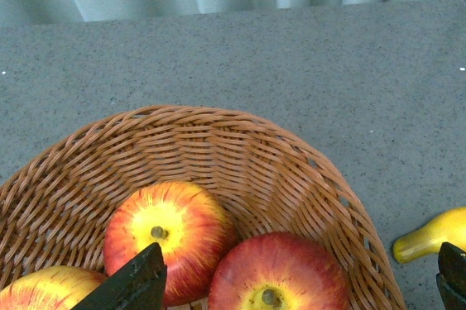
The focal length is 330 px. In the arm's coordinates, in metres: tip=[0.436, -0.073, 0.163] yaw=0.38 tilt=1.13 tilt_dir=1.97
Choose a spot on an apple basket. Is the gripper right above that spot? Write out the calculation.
Apple basket: at (275, 183)
Going straight down, the gripper lands at: (286, 302)
Gap right in the picture ≈ -0.005 m
Gap up in the picture ≈ 0.086 m
Picture right, in the arm's axes = (cos(yaw), sin(yaw)) = (cos(0.38), sin(0.38)) = (0.929, 0.371)
Picture up, in the arm's axes = (-sin(yaw), cos(yaw)) = (-0.371, 0.929)
Move = gap right × picture right + gap up × picture up = -0.005 × (0.929, 0.371) + 0.086 × (-0.371, 0.929) = (-0.037, 0.078) m
New position = tip + move = (0.436, -0.073) + (-0.037, 0.078) = (0.399, 0.005) m
Distance to move = √((-0.037)² + 0.078²) = 0.086 m
Lined up (within 0.02 m)? 0.086 ≥ 0.02, so no
